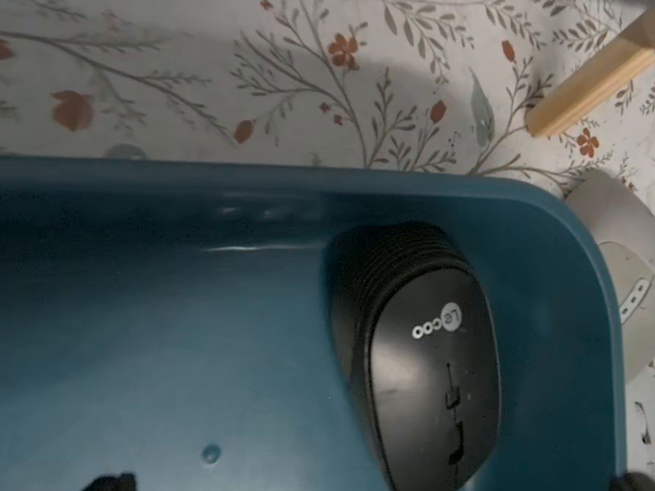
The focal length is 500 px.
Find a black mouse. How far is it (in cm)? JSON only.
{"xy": [411, 318], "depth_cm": 16.6}
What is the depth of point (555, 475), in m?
0.179
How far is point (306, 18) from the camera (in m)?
0.188
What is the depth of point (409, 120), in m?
0.207
